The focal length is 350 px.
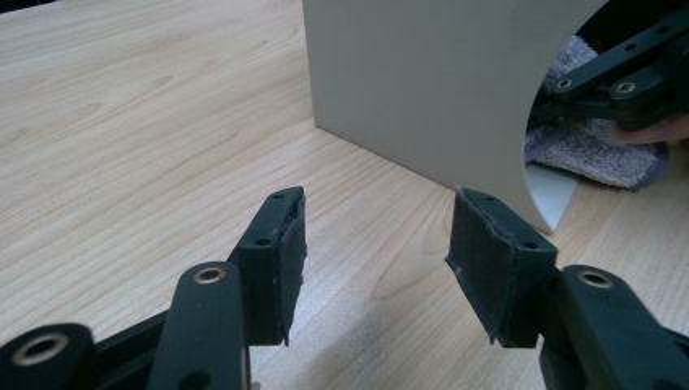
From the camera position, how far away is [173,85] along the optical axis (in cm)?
24.6

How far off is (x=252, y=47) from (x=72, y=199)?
176mm

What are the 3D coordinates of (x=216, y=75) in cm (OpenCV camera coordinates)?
(-9.3, -8.7, 25.5)

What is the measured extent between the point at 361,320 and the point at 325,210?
0.06m

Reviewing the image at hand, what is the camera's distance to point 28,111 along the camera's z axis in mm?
226

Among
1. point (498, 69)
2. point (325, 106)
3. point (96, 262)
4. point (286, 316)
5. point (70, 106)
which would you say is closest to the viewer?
point (286, 316)

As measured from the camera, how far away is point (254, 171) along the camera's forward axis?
0.607 ft

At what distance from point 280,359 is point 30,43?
0.35 metres

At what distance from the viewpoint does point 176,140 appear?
20.4cm

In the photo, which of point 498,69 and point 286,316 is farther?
point 498,69

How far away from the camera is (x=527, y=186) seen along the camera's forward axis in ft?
0.48

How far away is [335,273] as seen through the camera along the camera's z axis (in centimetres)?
14.3

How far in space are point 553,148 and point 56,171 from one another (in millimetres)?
253

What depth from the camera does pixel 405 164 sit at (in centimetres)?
18.5

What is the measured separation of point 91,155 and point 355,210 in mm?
153

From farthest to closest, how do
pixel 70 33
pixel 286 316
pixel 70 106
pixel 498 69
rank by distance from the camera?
pixel 70 33
pixel 70 106
pixel 498 69
pixel 286 316

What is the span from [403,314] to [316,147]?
10.5 cm

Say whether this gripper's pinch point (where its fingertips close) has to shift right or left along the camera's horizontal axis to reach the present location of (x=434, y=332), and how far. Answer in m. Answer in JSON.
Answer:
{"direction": "right", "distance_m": 0.023}

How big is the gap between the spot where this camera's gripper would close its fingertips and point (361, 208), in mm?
53

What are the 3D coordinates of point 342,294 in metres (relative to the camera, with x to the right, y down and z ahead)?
(-0.001, 0.038, 0.136)

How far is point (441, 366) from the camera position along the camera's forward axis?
11.8 centimetres

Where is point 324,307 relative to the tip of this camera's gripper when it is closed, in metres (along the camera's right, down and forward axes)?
(-0.017, 0.035, 0.020)

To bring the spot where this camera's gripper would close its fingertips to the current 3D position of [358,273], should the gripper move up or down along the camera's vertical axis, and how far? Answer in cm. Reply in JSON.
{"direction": "down", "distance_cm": 2.4}

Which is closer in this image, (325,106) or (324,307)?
(324,307)

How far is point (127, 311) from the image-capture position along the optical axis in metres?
0.13

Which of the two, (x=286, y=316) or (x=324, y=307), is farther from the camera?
(x=324, y=307)

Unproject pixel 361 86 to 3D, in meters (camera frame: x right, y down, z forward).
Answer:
(0.008, -0.053, 0.173)
